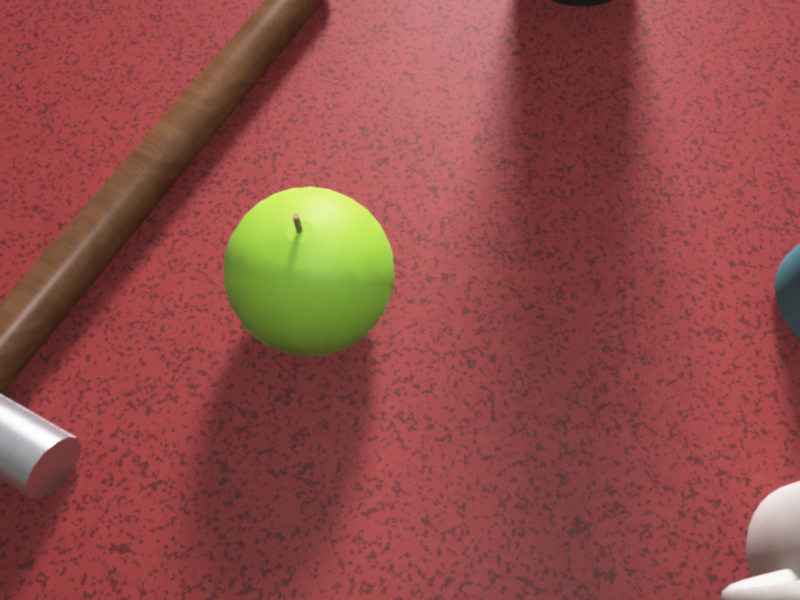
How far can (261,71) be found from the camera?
1.155 ft

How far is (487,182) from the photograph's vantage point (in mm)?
334

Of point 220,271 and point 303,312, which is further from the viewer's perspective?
point 220,271

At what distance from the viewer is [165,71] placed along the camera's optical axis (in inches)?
14.51

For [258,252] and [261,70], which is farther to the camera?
[261,70]

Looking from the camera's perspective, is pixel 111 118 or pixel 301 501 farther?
pixel 111 118

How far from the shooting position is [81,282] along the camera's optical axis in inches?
11.43

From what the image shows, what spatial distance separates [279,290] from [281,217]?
29 millimetres

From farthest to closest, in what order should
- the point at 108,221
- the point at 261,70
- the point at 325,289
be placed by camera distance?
the point at 261,70 → the point at 108,221 → the point at 325,289

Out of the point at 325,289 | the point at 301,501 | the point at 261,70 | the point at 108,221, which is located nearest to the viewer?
the point at 325,289

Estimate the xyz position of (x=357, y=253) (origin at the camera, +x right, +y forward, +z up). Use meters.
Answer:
(-0.016, 0.246, 0.018)

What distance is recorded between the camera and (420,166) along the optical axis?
339 mm

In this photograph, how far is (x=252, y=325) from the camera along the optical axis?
0.832 feet

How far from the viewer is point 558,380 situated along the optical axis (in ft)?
0.94

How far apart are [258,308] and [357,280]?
3.9cm

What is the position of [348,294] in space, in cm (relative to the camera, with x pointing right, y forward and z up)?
(-2.0, 24.4, 0.2)

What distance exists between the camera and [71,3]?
39.3cm

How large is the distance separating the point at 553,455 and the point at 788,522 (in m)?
0.09

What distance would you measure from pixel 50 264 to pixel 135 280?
0.04 meters

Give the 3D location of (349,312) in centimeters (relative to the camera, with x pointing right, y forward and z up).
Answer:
(-2.0, 24.8, -0.5)

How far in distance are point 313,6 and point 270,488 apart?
271 mm

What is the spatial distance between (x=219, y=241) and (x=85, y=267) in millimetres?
62

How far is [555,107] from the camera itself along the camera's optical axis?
1.170 ft
